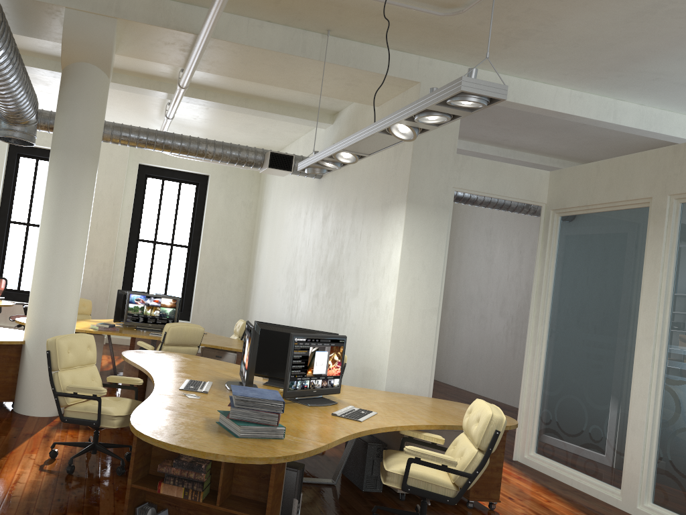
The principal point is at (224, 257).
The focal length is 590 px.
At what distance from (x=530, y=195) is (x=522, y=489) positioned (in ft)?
10.8

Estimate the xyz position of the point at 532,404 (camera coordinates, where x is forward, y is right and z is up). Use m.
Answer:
(6.83, 3.54, -1.69)

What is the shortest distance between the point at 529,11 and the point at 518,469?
4.73 metres

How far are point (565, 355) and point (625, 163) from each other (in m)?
2.11

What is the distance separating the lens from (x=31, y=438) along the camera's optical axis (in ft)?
17.5

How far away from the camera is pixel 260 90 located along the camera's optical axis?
28.3 feet

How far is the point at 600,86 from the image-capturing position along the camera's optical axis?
6.91 metres

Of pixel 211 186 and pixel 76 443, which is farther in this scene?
pixel 211 186

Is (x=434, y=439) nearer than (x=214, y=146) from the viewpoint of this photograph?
Yes

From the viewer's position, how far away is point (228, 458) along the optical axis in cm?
304

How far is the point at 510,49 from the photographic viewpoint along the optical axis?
628 cm

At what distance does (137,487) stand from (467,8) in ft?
16.3

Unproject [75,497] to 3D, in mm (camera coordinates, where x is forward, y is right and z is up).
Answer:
(4132, -1036, -1666)

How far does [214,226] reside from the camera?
13.3m

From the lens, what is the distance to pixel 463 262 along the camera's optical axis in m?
13.4

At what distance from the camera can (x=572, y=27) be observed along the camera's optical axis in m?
5.65

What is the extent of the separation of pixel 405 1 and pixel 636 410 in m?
4.36

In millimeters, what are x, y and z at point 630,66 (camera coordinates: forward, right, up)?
(6291, 4297, 2025)

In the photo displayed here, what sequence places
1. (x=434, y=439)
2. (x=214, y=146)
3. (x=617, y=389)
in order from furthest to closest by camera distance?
(x=214, y=146)
(x=617, y=389)
(x=434, y=439)

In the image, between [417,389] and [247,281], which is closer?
[417,389]

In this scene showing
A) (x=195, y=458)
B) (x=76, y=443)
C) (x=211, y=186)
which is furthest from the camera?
(x=211, y=186)

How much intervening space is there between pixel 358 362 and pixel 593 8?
4.35 metres

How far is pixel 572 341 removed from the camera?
645 cm
